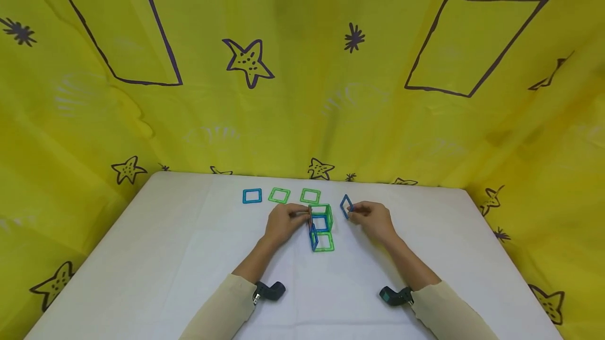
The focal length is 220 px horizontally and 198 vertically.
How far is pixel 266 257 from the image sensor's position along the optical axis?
489 millimetres

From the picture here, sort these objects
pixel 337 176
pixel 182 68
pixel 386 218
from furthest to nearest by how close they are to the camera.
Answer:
pixel 337 176
pixel 386 218
pixel 182 68

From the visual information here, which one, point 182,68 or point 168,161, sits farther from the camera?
point 168,161

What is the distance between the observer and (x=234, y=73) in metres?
0.47

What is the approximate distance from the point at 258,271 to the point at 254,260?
27 mm

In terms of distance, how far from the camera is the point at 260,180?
2.323ft

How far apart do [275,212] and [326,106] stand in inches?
11.96

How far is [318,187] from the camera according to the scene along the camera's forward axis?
0.69 metres

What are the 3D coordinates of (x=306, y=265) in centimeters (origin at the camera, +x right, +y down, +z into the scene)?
(1.9, 24.3, 51.0)

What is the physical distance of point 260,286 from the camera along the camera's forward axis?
442 millimetres

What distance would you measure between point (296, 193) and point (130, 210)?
457 millimetres

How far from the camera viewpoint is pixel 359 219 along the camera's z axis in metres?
0.54

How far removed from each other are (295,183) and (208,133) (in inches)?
11.76

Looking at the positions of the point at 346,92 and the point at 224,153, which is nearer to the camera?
the point at 346,92

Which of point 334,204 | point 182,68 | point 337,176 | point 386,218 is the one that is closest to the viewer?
point 182,68

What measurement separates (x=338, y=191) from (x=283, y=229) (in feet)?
0.75

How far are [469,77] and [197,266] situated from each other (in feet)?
2.40

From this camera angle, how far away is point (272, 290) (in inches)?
17.28

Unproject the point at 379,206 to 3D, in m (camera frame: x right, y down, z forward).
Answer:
(0.192, 0.096, 0.527)

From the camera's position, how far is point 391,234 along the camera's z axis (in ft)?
1.59

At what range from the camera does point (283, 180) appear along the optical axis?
28.08 inches

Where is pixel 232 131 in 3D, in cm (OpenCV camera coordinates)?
(-17.2, -11.2, 58.3)

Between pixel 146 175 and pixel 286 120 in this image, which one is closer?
pixel 286 120
